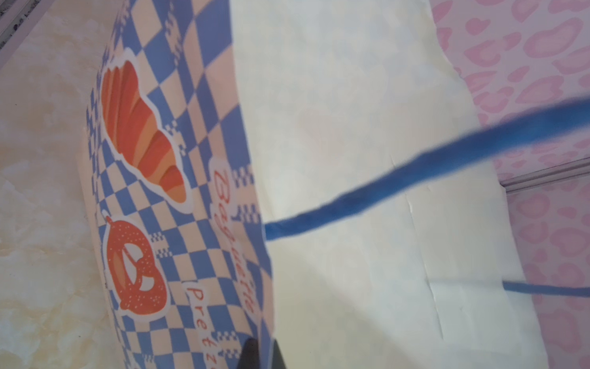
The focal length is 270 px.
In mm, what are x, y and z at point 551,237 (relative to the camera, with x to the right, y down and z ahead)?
(684, 138, 811)

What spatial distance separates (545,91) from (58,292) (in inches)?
36.17

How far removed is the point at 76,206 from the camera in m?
0.270

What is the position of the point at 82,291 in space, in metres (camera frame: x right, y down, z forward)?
(-0.228, 0.106, 0.251)

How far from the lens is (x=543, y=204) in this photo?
85.3cm

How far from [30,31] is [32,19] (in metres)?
0.024

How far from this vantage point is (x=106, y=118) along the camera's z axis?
0.416 feet

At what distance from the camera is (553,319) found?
74.5 cm

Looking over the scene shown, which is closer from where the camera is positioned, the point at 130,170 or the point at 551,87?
the point at 130,170

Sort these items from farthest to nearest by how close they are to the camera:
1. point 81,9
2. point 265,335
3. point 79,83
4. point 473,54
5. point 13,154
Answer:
1. point 473,54
2. point 81,9
3. point 79,83
4. point 13,154
5. point 265,335

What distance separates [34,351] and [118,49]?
292mm

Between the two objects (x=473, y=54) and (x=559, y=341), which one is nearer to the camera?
(x=473, y=54)

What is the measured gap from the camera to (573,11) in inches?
20.82

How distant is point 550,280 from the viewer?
77.9 centimetres

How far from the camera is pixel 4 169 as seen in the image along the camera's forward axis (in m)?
0.244

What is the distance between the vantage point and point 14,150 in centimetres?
25.3

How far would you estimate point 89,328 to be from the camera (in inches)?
9.67

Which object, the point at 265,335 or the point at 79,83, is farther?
the point at 79,83

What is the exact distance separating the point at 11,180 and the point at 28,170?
0.018m

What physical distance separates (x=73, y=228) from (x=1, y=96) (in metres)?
0.159

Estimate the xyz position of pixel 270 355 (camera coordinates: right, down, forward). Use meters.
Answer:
(-0.007, 0.045, 0.072)

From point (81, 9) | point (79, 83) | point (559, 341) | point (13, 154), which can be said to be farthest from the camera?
point (559, 341)

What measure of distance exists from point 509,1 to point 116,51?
648 millimetres
